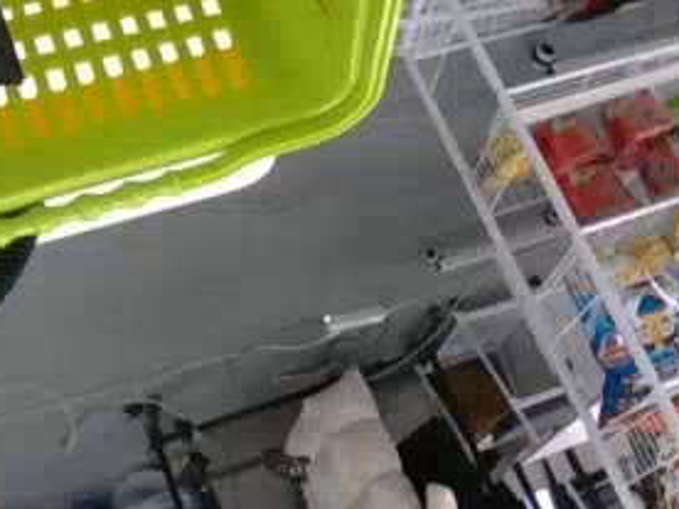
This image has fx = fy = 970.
Query: Tell me how far into the scene the point at (471, 429) sits, measured from the camera. Give it in meters. Tell me briefly.
Result: Around 3.89 m.
Query: Out of the point at (276, 190) and the point at (104, 131), which one is the farther away? Tell me briefly.
Result: I think the point at (276, 190).
Query: For this image, is the point at (325, 350) less than 8.7 m away from the camera?
Result: Yes.
Query: Estimate depth: the point at (340, 141). Give it in meters. Tell me briefly.
Result: Close to 2.44 m.
Query: Less than 8 m between the lens and the point at (431, 308)?
Result: Yes.
Query: How far away does the point at (114, 392) sit from the point where this was shot? Give it in meters. Tell me briefly.
Result: The point at (114, 392) sits about 3.19 m away.
Query: Taking depth into account, what's the distance between the point at (340, 141) and the point at (471, 429)? Give it in meters. Tell me briefly.
Result: roughly 1.84 m
